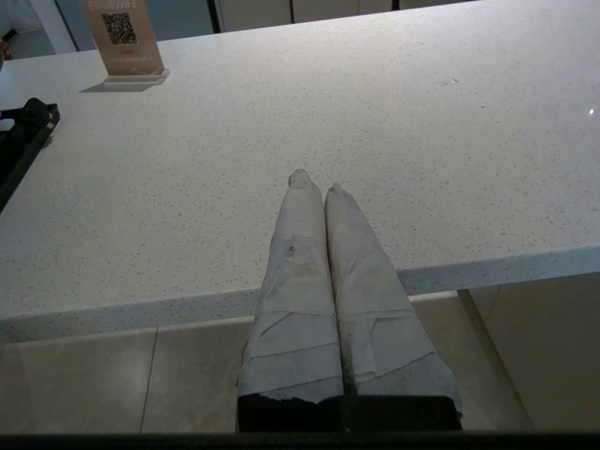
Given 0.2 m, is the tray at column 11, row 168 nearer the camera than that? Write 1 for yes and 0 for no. 0
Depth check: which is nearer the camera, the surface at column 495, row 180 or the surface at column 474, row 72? the surface at column 495, row 180
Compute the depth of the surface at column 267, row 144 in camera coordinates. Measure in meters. roughly 0.435 m
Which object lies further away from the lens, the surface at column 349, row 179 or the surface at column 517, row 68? the surface at column 517, row 68
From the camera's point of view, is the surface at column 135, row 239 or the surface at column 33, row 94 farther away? the surface at column 33, row 94
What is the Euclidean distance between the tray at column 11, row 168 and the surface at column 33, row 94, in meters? roughly 0.200 m
